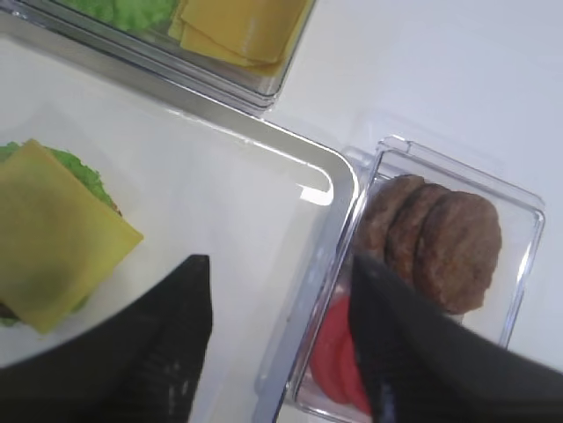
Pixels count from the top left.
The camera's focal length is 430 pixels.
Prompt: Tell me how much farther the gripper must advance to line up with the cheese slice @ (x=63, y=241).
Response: 13.7 cm.

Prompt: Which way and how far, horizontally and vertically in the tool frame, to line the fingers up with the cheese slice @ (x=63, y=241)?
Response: Left by 13.3 cm, down by 4.7 cm.

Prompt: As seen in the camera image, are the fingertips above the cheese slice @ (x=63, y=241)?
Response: No.

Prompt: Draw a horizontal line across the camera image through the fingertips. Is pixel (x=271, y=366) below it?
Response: Yes.

